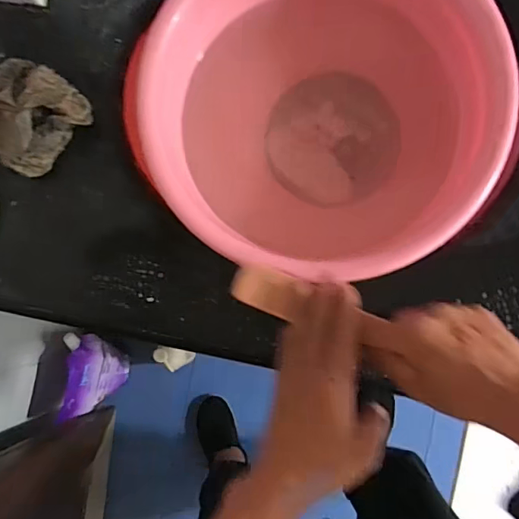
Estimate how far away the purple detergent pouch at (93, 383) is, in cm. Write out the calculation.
Edges: (86, 333), (86, 414)
Actual size ~ 18.5 cm
Size in the image = 414 - 333 = 81 px
Focal length ~ 500 px
Distance from the camera = focal length * actual size / size in the image = 500 * 18.5 / 81 = 114.2 cm
